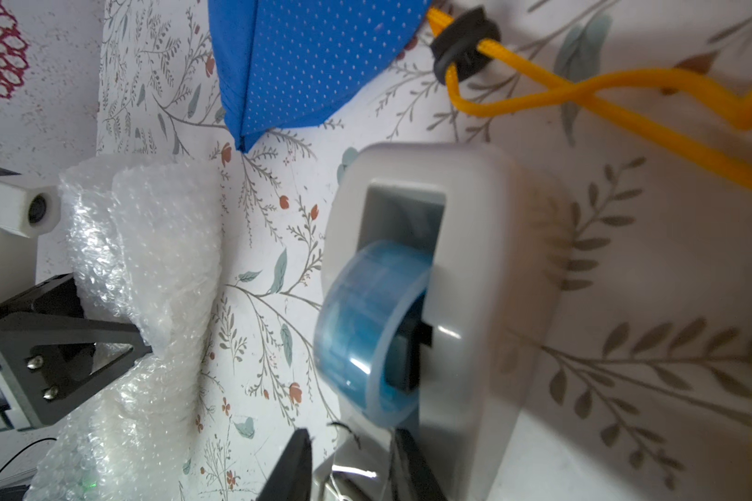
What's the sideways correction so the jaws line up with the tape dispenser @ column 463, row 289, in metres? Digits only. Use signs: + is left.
-0.023
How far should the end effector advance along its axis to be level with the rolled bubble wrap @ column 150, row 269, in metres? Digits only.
0.089
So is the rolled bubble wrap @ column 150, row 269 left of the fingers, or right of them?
left
